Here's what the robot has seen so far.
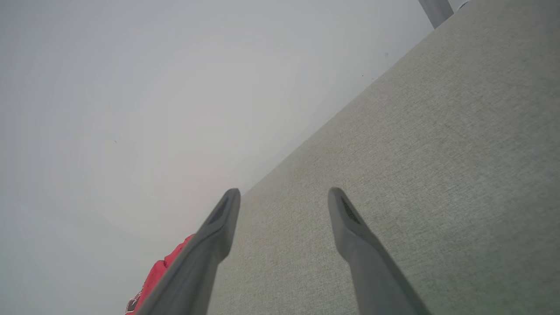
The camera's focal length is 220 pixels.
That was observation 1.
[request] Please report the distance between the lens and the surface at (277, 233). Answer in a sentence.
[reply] From the viewpoint of this photo, the surface at (277, 233) is 30.1 centimeters away.
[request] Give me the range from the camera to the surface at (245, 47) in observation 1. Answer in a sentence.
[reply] The depth of the surface at (245, 47) in observation 1 is 48.4 centimeters.
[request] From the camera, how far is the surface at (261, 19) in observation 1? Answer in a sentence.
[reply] The estimated depth of the surface at (261, 19) in observation 1 from the camera is 45.6 centimeters.
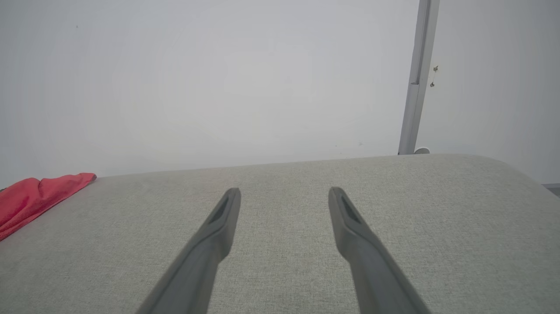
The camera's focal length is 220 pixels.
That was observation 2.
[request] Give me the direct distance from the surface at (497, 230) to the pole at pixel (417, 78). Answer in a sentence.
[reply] In the real scene, the surface at (497, 230) and the pole at pixel (417, 78) are separated by 44.1 centimeters, point to point.
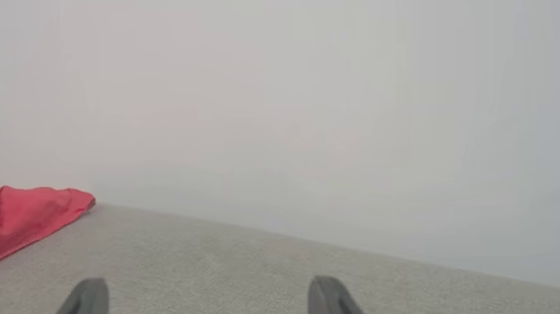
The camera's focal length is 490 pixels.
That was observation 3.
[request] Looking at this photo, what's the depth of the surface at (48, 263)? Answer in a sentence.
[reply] From where the picture was taken, the surface at (48, 263) is about 41.7 centimeters away.
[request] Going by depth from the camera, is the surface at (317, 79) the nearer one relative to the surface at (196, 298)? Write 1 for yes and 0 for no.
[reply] 0
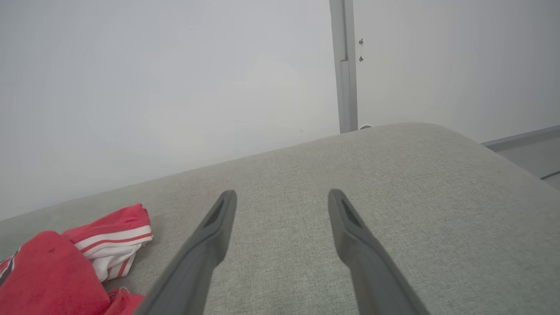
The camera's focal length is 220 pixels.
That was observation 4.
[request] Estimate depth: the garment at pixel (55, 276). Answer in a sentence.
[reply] Seen from the camera, the garment at pixel (55, 276) lies at a depth of 16.2 centimeters.
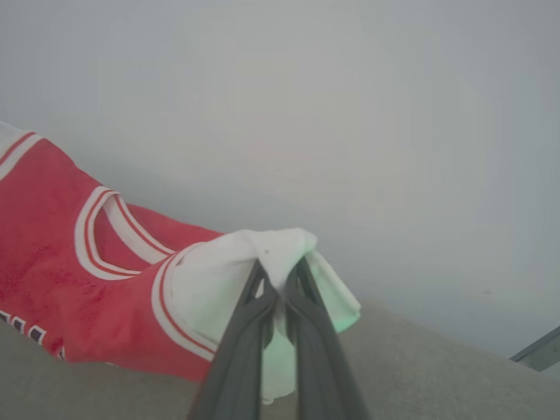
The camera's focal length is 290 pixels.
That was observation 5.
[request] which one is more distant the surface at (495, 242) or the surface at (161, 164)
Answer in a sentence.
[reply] Measured from the camera, the farther of the surface at (495, 242) and the surface at (161, 164) is the surface at (161, 164).
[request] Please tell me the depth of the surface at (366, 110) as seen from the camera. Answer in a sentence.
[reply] From the viewpoint of this photo, the surface at (366, 110) is 30.5 centimeters away.
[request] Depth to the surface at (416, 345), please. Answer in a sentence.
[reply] Relative to the camera, the surface at (416, 345) sits at a depth of 29.7 centimeters.
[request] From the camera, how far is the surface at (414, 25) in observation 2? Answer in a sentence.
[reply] The depth of the surface at (414, 25) in observation 2 is 45.5 centimeters.
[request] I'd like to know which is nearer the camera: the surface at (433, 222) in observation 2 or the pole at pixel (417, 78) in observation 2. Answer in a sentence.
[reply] Between the surface at (433, 222) in observation 2 and the pole at pixel (417, 78) in observation 2, the lens is nearest to the surface at (433, 222) in observation 2.
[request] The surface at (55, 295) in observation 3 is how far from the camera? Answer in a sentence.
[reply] Relative to the camera, the surface at (55, 295) in observation 3 sits at a depth of 36.9 centimeters.
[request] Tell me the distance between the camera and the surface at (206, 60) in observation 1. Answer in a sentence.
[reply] The distance from the camera to the surface at (206, 60) in observation 1 comes out to 50.0 centimeters.
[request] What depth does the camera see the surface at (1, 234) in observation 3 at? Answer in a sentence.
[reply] The range from the camera to the surface at (1, 234) in observation 3 is 42.9 centimeters.
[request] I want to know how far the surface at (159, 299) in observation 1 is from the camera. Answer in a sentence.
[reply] From the look of it, the surface at (159, 299) in observation 1 is 5.6 centimeters from the camera.
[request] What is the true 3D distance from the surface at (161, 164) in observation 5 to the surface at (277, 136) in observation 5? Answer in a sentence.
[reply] From the surface at (161, 164) in observation 5 to the surface at (277, 136) in observation 5 it is 20.3 centimeters.
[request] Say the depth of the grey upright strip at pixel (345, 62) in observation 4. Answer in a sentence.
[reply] The camera sees the grey upright strip at pixel (345, 62) in observation 4 at a depth of 57.8 centimeters.
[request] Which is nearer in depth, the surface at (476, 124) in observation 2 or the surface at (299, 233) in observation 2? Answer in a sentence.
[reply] From the camera's viewpoint, the closer of the surface at (476, 124) in observation 2 and the surface at (299, 233) in observation 2 is the surface at (299, 233) in observation 2.
